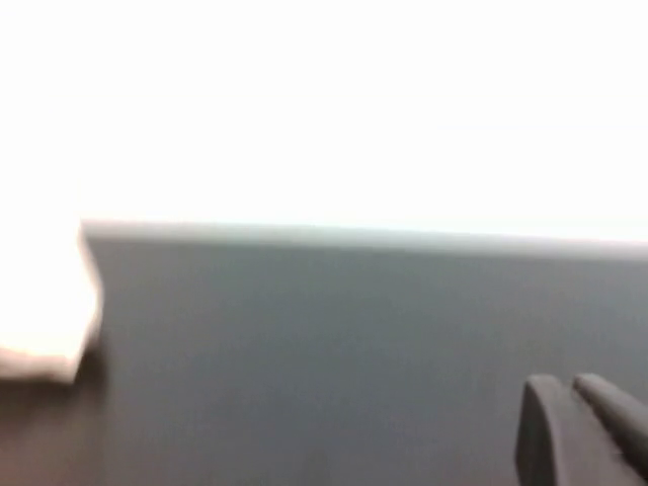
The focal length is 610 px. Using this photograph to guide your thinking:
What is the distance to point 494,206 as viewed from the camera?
0.57 m

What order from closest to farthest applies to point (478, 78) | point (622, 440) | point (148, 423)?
point (622, 440) < point (148, 423) < point (478, 78)

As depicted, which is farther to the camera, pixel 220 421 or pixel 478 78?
pixel 478 78

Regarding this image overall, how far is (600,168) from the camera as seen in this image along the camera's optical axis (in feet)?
1.87

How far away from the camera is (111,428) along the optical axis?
1.055 ft

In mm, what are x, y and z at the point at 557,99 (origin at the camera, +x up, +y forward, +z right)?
(133, 544, 214)

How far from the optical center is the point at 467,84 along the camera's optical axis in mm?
537

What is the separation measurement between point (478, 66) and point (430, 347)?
26.1 cm

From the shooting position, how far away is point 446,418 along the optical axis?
1.178ft

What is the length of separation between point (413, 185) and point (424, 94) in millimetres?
82

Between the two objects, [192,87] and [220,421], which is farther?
[192,87]

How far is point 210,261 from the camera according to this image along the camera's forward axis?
18.90 inches

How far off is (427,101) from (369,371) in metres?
0.27

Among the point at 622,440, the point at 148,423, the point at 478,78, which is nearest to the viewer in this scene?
the point at 622,440

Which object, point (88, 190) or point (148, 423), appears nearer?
point (148, 423)

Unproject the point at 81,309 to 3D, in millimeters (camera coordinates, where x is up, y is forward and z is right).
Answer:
(-37, 380, -145)

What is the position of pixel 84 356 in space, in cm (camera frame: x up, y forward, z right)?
(-6.4, 36.8, -13.8)

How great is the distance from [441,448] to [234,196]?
313 millimetres

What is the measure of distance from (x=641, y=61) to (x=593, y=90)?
0.04 m

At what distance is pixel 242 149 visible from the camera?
0.55 m

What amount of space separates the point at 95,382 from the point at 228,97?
286 mm

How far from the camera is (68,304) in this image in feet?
1.23

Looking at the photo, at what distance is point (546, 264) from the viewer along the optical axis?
54.8cm
